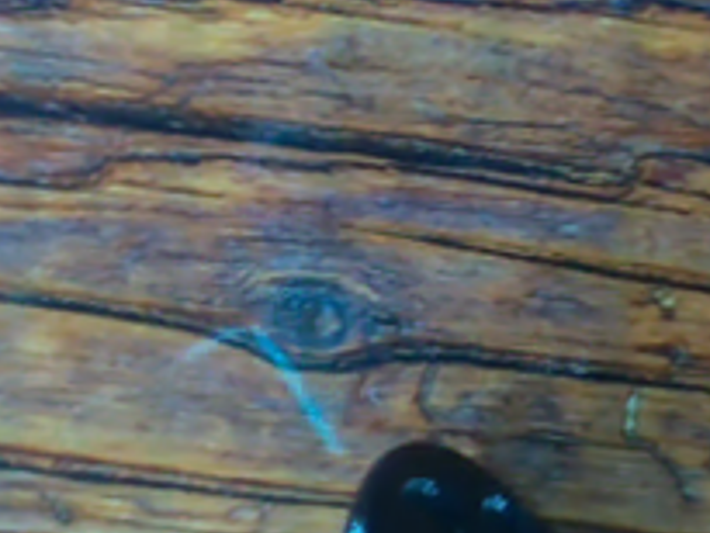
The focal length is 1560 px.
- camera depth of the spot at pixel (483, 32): 0.41 m
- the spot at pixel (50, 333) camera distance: 0.42 m
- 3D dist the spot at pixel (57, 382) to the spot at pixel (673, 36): 0.19 m
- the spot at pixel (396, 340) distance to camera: 0.42 m
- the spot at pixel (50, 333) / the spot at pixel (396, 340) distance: 0.09 m
